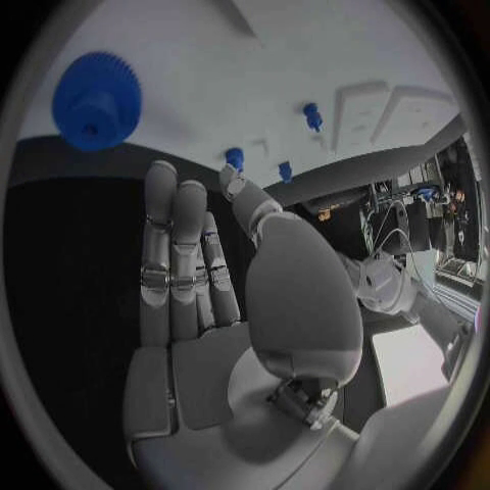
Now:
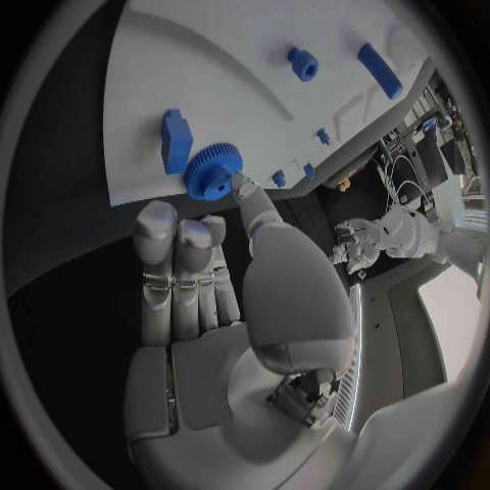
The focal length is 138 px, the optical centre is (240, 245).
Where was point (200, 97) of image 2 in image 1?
out of view
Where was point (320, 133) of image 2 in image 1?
[309, 109]
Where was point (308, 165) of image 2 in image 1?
[286, 165]
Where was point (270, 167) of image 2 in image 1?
[219, 134]
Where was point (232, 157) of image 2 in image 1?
[111, 75]
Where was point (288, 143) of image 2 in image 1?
[249, 97]
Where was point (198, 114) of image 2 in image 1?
out of view
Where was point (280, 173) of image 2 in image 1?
[237, 151]
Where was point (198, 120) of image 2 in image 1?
out of view
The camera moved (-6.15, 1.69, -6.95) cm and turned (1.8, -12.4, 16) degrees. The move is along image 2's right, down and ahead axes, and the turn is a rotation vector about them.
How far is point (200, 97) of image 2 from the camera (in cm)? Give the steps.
Same point in image 1: out of view, so can't triangulate
Depth ≈ 6.3 cm
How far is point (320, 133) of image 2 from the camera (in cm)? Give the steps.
Same point in image 1: (309, 109)
Lens distortion: too large to triangulate
Depth ≈ 15.1 cm
